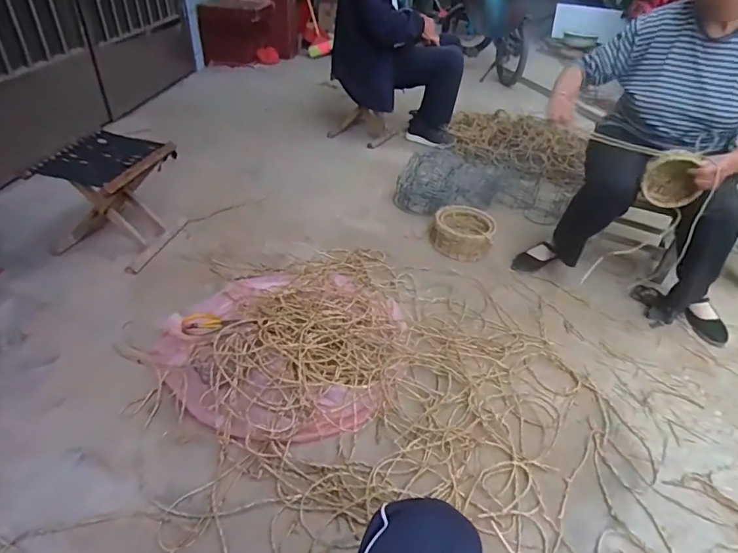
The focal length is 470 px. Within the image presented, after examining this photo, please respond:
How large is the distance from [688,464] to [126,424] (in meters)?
1.30

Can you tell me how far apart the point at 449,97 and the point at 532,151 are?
1.623 ft

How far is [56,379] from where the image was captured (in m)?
1.09

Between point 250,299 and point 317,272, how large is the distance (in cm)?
22.7

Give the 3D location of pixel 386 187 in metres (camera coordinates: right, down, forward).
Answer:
(0.078, -0.409, 2.154)

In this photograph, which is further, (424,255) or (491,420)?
(424,255)

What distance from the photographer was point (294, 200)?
193.1 cm

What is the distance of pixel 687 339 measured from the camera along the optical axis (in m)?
1.44

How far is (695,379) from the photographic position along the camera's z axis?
51.56 inches

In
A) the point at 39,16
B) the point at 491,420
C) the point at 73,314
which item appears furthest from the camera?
the point at 39,16

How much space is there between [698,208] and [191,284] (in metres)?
1.44

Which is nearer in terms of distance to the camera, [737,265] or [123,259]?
[123,259]

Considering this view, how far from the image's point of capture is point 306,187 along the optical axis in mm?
2036

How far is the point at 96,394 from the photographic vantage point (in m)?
1.08

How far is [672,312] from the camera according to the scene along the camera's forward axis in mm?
1492

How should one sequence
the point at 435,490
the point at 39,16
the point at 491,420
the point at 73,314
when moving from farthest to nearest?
the point at 39,16, the point at 73,314, the point at 491,420, the point at 435,490

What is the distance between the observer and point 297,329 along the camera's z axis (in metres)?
1.21

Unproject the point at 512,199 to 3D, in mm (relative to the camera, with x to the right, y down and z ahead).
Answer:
(619, -333, 2019)

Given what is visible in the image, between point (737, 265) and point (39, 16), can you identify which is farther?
point (39, 16)

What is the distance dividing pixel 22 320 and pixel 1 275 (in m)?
0.43

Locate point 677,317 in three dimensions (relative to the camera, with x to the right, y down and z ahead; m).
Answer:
(0.984, 0.131, 1.494)

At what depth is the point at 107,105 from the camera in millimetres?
2422

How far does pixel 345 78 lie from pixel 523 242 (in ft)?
4.12
